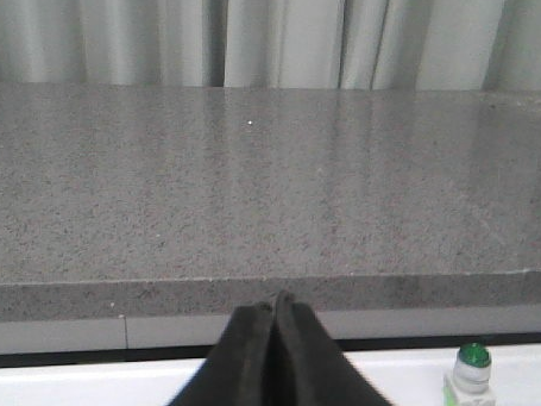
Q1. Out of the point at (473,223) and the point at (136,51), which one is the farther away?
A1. the point at (136,51)

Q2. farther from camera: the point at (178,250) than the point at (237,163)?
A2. no

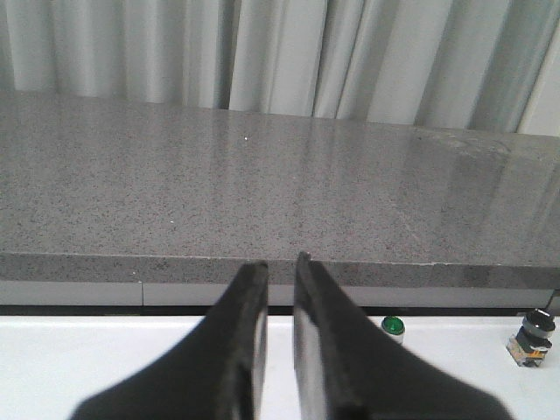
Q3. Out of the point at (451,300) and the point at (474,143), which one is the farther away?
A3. the point at (474,143)

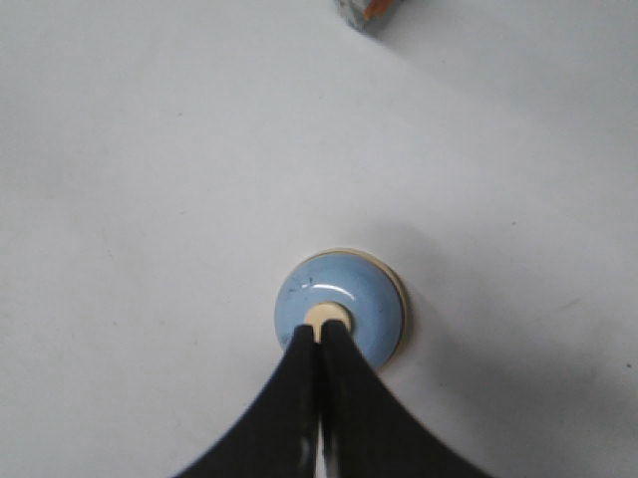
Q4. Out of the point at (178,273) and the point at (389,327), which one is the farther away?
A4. the point at (178,273)

